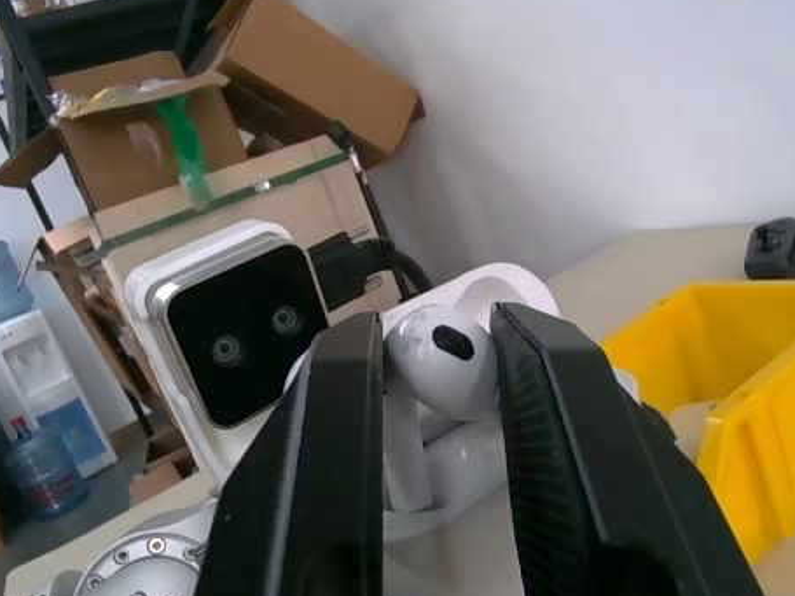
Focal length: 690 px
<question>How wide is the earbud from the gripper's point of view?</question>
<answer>About 0.013 m, judging by the image.</answer>
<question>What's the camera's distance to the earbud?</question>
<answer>The earbud sits about 0.092 m away.</answer>
